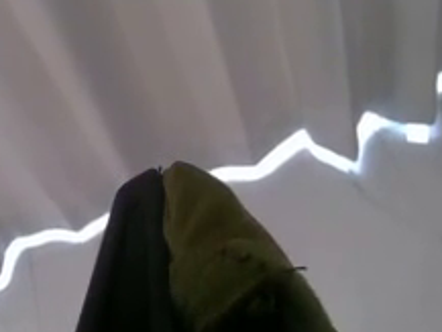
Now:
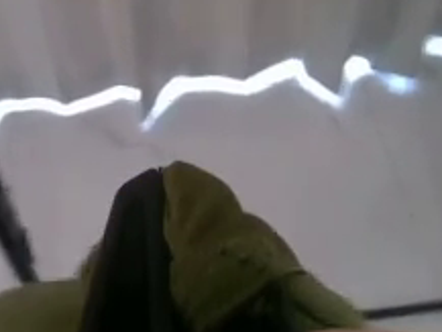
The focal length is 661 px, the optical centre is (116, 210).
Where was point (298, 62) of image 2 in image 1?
[304, 132]
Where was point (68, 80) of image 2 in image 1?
[71, 207]
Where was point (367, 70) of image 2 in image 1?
[381, 124]
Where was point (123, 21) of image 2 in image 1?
[111, 143]
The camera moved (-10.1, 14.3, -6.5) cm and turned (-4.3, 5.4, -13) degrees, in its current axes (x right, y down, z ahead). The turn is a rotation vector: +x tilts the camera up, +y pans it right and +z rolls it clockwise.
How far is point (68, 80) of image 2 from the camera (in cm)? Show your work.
In image 1: (71, 207)
Lens distortion: small
Without the rotation = (71, 207) rotated by (4.3, -5.4, 13) degrees = (16, 140)
Shift in y = 140 - 80 = 60 px
Pixels from centre = 140 - 210 = -70 px
Depth = (focal length * move down - pixels from centre * move ahead) / shift = (661 * 14.3 - (-70) * (-6.5)) / 60 = (9452.3 - 455) / 60 = 8997.3 / 60 = 150.0 cm
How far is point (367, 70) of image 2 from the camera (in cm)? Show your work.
In image 1: (381, 124)
Lens distortion: small
Without the rotation = (381, 124) rotated by (4.3, -5.4, 13) degrees = (331, 131)
Shift in y = 131 - 70 = 61 px
Pixels from centre = 131 - 210 = -79 px
Depth = (focal length * move down - pixels from centre * move ahead) / shift = (661 * 14.3 - (-79) * (-6.5)) / 61 = (9452.3 - 513.5) / 61 = 8938.8 / 61 = 146.5 cm
